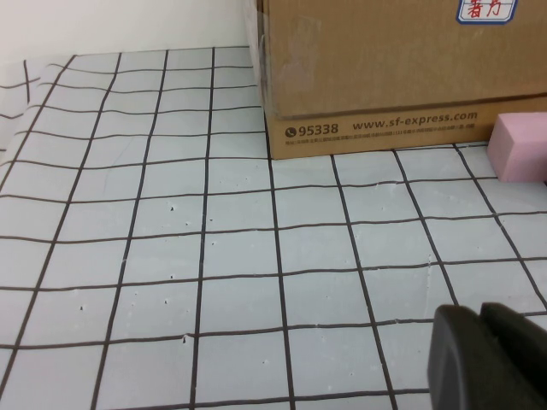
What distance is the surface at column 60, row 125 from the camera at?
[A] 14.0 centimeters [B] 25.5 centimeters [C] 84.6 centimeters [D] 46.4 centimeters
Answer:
D
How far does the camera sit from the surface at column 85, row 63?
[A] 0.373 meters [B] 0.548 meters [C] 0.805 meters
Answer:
B
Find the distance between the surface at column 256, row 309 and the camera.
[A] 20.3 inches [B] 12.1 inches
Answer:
B
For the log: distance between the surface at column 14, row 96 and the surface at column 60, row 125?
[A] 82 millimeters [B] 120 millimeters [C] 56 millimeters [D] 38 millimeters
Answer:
A
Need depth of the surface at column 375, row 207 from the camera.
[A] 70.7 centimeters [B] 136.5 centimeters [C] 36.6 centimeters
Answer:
C
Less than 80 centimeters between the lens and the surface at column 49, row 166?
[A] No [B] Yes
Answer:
B
